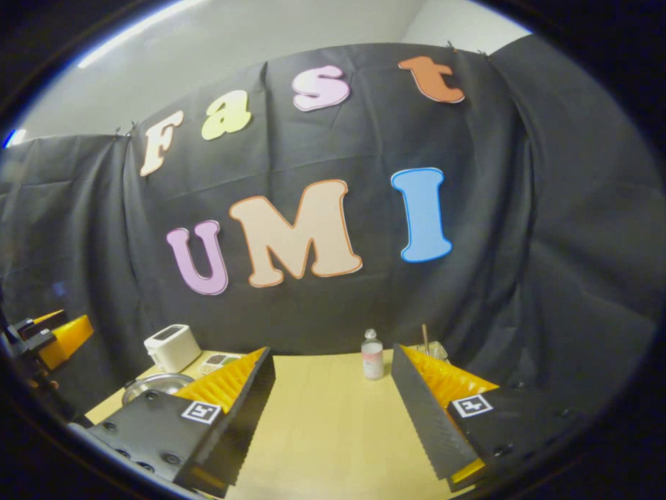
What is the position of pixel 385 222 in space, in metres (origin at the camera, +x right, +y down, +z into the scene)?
(0.150, -0.087, 0.637)

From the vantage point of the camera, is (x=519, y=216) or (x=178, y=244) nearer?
(x=519, y=216)

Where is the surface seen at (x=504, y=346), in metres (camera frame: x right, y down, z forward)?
(0.639, 0.398, 0.600)

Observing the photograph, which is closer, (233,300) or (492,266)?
(492,266)

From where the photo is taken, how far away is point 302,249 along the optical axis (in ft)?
2.219

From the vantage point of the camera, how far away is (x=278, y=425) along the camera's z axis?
40.8 cm

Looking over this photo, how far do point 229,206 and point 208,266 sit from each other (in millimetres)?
262

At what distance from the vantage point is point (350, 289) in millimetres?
685

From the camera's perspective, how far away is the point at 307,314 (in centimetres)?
72.0

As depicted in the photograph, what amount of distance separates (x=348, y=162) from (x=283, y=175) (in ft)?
0.645

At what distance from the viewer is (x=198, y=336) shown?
81.0 centimetres

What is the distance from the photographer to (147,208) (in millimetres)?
736

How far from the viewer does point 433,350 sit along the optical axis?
0.589m

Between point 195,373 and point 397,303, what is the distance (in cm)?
81.0

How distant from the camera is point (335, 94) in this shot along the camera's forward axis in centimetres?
58.5

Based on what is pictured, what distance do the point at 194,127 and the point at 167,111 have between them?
28.4 cm

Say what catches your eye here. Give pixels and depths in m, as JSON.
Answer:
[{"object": "white toaster", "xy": [173, 347], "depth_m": 0.656}]
